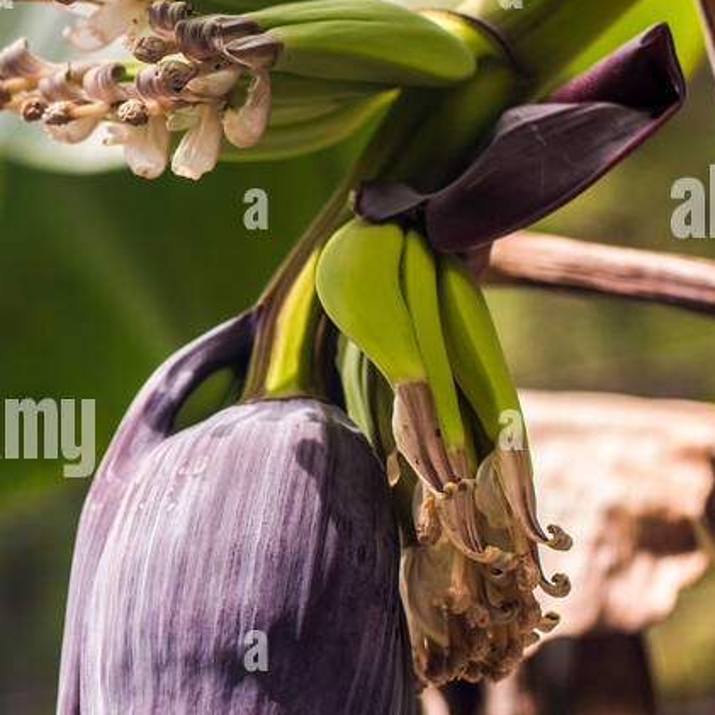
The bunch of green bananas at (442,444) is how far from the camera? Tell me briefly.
56.1 centimetres, roughly.
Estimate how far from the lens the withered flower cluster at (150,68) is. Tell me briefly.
Depth: 57.4 centimetres.
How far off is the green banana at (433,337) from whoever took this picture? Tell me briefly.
Depth: 57.8 centimetres.
